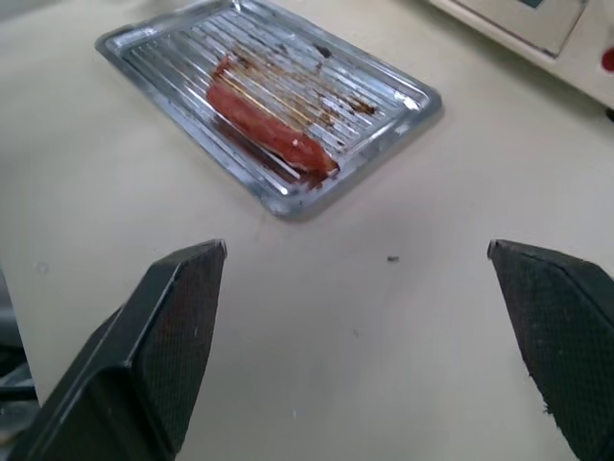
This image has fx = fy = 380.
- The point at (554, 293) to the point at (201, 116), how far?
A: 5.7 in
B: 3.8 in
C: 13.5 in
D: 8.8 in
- D
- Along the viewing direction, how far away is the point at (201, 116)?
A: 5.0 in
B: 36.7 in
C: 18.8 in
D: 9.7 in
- D
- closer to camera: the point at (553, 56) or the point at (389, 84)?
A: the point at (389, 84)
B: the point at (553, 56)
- B
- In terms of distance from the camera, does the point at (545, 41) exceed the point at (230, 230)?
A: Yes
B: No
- A
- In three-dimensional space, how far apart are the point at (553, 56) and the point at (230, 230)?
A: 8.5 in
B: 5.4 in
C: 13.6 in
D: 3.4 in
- A
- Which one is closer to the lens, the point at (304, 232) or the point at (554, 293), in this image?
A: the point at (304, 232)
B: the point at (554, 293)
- B
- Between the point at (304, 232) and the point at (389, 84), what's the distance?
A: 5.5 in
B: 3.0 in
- A
